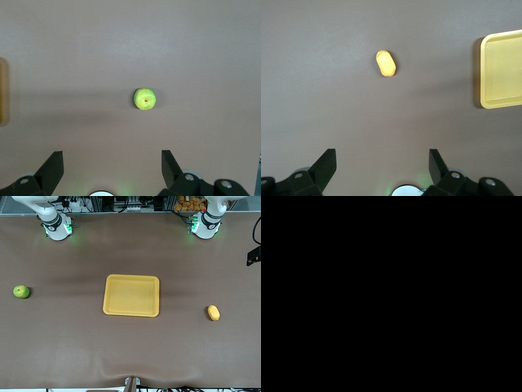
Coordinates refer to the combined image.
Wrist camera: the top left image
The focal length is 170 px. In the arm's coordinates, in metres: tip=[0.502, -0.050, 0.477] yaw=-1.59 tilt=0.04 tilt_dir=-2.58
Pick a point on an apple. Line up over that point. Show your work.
Apple: at (145, 99)
Where the gripper would land: (116, 89)
Error right in the image ≈ 0.101 m
Error up in the image ≈ -0.030 m
Image right, in the arm's axes = (cos(yaw), sin(yaw)) = (cos(-1.59), sin(-1.59)) = (-0.019, -1.000)
Image up, in the arm's axes = (-sin(yaw), cos(yaw)) = (1.000, -0.019)
Move = error right × image right + error up × image up = 0.101 × (-0.019, -1.000) + (-0.030) × (1.000, -0.019) = (-0.032, -0.100) m
Target = tip + move = (0.502, -0.050) + (-0.032, -0.100) = (0.470, -0.150) m
Length of the move = √((-0.032)² + (-0.100)²) = 0.105 m
Already lined up (within 0.02 m)? 0.105 ≥ 0.02, so no
